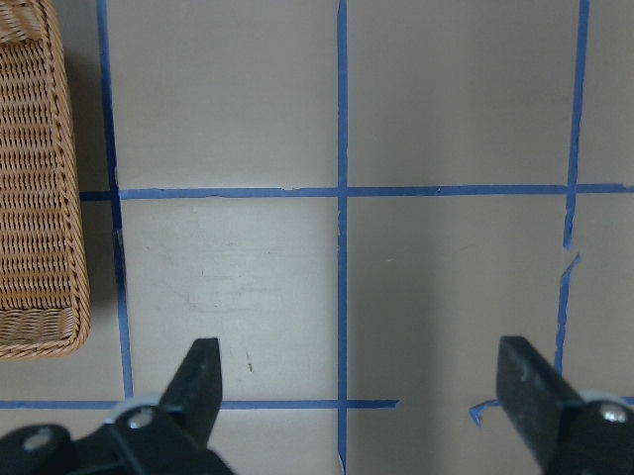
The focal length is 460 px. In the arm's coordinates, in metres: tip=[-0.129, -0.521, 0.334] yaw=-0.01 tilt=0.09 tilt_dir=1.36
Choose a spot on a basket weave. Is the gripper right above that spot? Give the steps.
Basket weave: at (45, 319)
Where the gripper would land: (338, 235)
Error right in the image ≈ -0.298 m
Error up in the image ≈ -0.078 m
Image right, in the arm's axes = (cos(yaw), sin(yaw)) = (cos(-0.01), sin(-0.01)) = (1.000, -0.010)
Image up, in the arm's axes = (-sin(yaw), cos(yaw)) = (0.010, 1.000)
Move = error right × image right + error up × image up = -0.298 × (1.000, -0.010) + (-0.078) × (0.010, 1.000) = (-0.299, -0.075) m
New position = tip + move = (-0.129, -0.521) + (-0.299, -0.075) = (-0.428, -0.596) m
Length of the move = √((-0.299)² + (-0.075)²) = 0.308 m
Lined up (within 0.02 m)? 0.308 ≥ 0.02, so no
